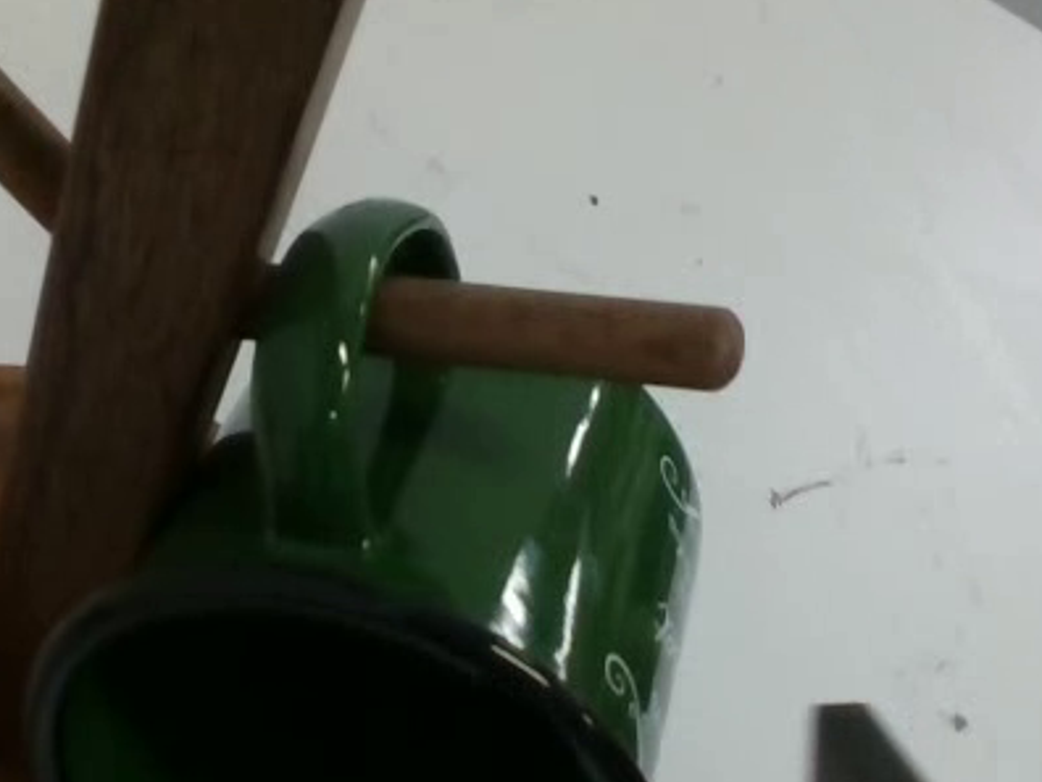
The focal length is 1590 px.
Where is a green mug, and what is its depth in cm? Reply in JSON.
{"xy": [388, 638], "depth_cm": 20.1}
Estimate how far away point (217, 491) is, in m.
0.227
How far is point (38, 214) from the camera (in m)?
0.206
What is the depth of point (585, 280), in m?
0.422
